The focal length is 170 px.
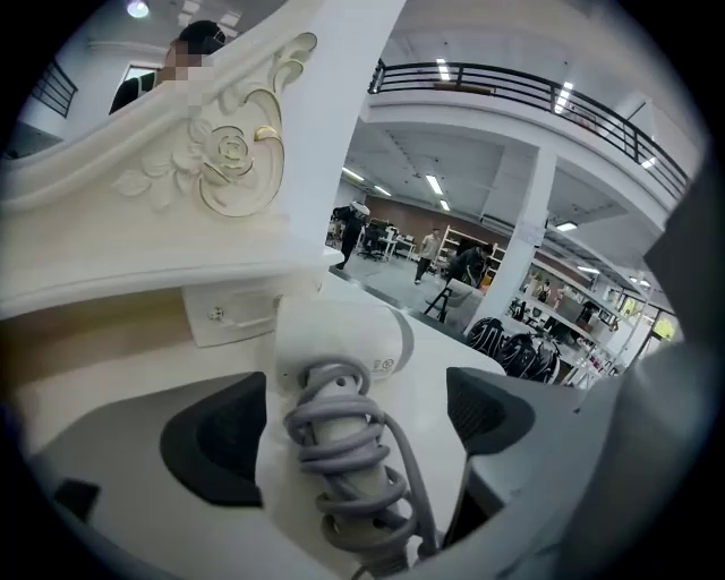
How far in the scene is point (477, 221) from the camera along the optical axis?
390.5 centimetres

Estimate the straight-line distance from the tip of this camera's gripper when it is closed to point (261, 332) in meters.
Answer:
0.124

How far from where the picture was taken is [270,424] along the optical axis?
9.5 cm

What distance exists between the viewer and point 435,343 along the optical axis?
247 mm

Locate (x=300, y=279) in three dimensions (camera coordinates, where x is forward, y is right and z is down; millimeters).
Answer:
(176, -63, -10)

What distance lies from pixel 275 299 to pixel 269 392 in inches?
3.35

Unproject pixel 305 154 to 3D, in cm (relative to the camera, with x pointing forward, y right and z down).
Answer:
(22.7, -8.8, -21.8)

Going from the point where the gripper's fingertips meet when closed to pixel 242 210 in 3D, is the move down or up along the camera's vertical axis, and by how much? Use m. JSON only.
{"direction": "up", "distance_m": 0.153}

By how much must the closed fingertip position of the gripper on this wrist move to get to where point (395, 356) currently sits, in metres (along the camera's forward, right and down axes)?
(0.020, 0.021, 0.001)

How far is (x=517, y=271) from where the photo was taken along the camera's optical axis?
136.6 cm

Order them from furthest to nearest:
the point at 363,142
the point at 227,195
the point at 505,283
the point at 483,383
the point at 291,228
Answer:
the point at 363,142, the point at 505,283, the point at 291,228, the point at 227,195, the point at 483,383

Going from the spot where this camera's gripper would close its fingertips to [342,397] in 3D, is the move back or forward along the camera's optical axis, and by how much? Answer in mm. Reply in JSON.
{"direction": "back", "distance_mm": 33}

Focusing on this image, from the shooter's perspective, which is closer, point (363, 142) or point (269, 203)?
point (269, 203)

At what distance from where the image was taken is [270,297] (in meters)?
0.152

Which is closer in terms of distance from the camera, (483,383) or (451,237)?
(483,383)

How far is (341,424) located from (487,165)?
356.6cm

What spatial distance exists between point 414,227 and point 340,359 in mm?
4970

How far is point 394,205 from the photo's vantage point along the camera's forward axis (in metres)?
4.556

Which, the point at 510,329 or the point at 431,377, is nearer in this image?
the point at 431,377

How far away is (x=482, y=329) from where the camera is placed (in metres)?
1.422

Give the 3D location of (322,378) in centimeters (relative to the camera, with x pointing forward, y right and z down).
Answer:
(8.4, -2.0, 4.9)

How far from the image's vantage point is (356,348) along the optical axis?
115 mm

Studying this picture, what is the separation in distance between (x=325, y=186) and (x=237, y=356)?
1.086ft

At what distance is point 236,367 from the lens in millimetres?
124

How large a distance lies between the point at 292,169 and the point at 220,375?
0.280 m

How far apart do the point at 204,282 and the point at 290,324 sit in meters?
0.075

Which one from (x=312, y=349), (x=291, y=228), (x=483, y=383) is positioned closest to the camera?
(x=483, y=383)
